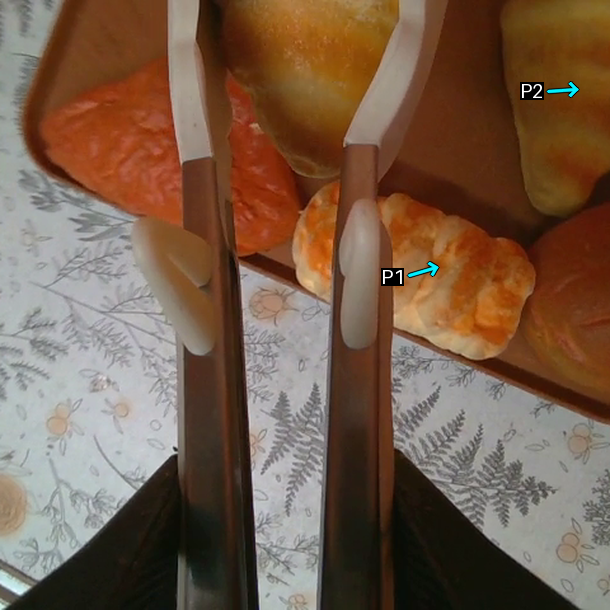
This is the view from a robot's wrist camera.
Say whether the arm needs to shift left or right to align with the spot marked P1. Right
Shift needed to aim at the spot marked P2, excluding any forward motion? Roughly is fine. 130 mm right and 61 mm up
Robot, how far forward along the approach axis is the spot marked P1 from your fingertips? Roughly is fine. 133 mm
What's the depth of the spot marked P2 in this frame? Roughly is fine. 214 mm
